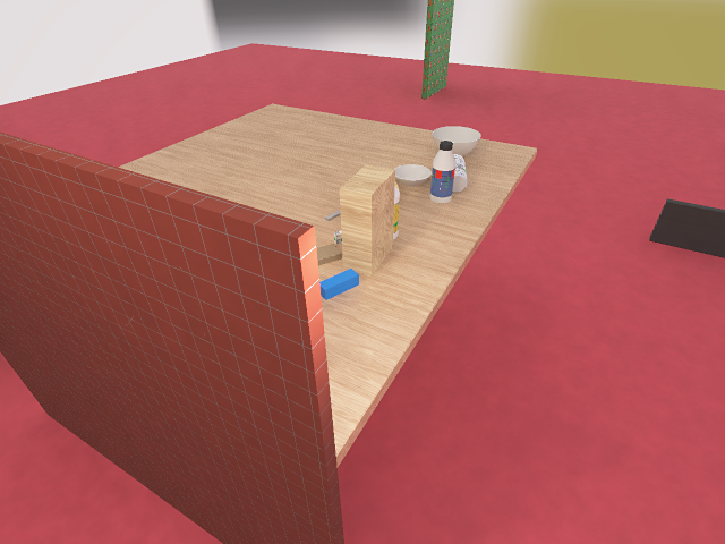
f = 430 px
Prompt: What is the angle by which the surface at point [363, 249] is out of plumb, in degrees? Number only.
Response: 0

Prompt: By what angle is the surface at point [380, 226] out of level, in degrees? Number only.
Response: 90

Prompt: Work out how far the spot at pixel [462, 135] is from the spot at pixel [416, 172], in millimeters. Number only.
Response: 274

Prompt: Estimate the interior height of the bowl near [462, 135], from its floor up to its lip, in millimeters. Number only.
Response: 56

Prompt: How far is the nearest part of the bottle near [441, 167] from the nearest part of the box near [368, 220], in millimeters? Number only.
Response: 229

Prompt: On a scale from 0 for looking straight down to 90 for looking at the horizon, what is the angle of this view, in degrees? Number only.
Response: 53

